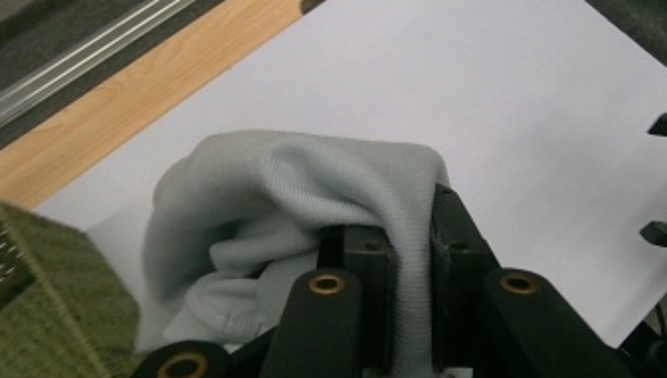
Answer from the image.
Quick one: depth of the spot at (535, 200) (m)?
Approximately 0.450 metres

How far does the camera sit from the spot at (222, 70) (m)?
Approximately 0.522 metres

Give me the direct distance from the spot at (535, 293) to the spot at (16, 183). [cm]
Approximately 56.3 centimetres

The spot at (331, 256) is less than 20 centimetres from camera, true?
Yes

